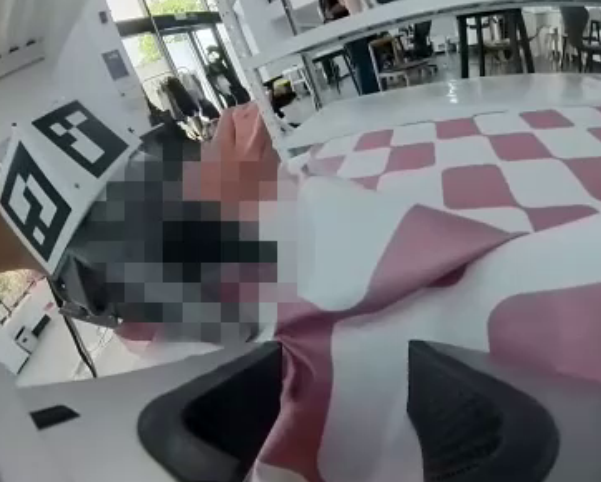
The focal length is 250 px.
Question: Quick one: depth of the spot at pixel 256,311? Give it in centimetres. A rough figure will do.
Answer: 20

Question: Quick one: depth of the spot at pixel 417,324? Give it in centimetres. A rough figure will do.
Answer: 14

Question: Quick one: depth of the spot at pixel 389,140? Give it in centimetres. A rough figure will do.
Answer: 37

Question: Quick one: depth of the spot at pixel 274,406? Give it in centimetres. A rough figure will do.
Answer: 9

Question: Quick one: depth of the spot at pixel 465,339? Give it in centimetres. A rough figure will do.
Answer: 12

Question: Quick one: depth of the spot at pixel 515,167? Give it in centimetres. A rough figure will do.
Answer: 20

